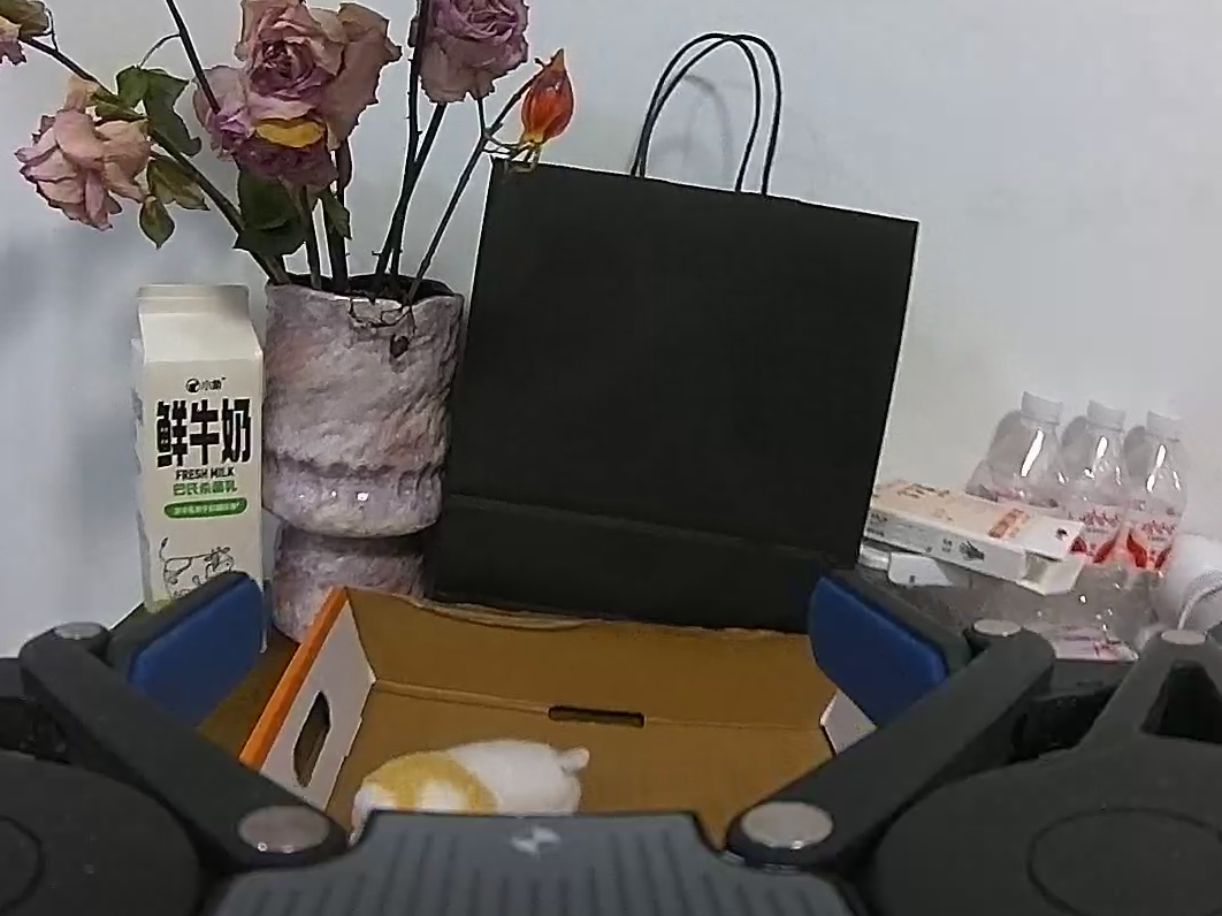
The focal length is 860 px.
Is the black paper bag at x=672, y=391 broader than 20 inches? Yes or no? No.
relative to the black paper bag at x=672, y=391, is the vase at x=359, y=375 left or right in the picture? Left.
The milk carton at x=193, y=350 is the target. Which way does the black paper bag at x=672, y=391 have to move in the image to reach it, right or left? Left.
